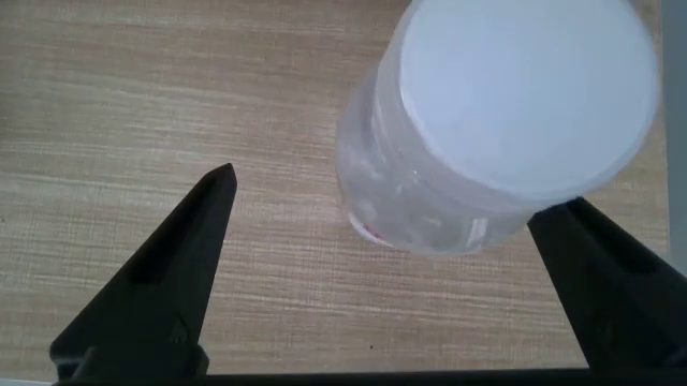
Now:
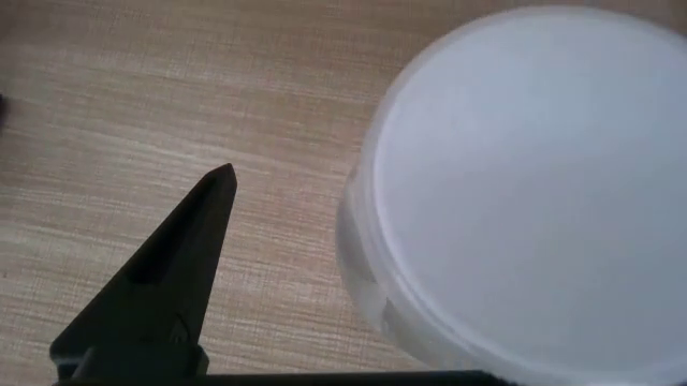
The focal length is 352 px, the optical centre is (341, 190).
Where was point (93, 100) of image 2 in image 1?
[60, 52]
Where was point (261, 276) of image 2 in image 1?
[237, 200]
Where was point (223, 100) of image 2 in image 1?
[186, 42]
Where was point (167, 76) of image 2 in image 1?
[129, 24]
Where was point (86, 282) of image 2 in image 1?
[79, 220]
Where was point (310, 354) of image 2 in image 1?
[288, 264]
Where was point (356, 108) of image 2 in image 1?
[314, 40]
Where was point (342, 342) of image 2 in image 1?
[316, 252]
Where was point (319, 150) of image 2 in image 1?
[281, 82]
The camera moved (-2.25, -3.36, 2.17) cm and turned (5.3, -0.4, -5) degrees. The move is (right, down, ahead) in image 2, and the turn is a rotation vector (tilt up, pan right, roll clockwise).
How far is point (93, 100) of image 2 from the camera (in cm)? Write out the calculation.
Same point in image 1: (60, 52)
Lens distortion: small
Without the rotation = (60, 52) rotated by (-5.3, 0.4, 5) degrees = (85, 66)
Disparity in y = 66 - 100 = -34 px
Pixels from centre = 66 - 190 = -124 px
Depth = (focal length * move down - pixels from centre * move ahead) / disparity = (352 * (-3.36) - (-124) * 2.17) / (-34) = (-1182.72 - (-269.08)) / (-34) = -913.64 / (-34) = 26.9 cm
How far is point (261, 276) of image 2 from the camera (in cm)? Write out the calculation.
Same point in image 1: (237, 200)
Lens distortion: small
Without the rotation = (237, 200) rotated by (-5.3, 0.4, 5) degrees = (237, 224)
Disparity in y = 224 - 276 = -52 px
Pixels from centre = 224 - 190 = 34 px
Depth = (focal length * move down - pixels from centre * move ahead) / disparity = (352 * (-3.36) - 34 * 2.17) / (-52) = (-1182.72 - 73.78) / (-52) = -1256.5 / (-52) = 24.2 cm
